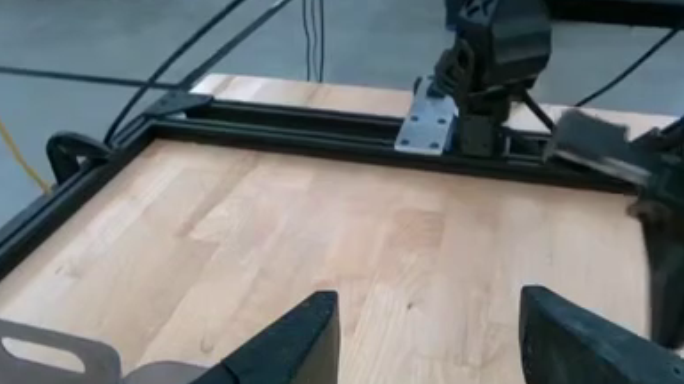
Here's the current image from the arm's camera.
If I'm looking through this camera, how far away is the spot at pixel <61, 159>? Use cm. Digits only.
61.9
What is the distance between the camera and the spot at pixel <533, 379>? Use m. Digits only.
0.095
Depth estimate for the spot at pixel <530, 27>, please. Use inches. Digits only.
19.5
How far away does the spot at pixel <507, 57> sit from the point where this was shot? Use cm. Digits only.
50.1
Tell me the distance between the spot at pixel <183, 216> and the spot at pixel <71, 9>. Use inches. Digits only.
161.7
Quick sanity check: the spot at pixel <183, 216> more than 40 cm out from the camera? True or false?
true
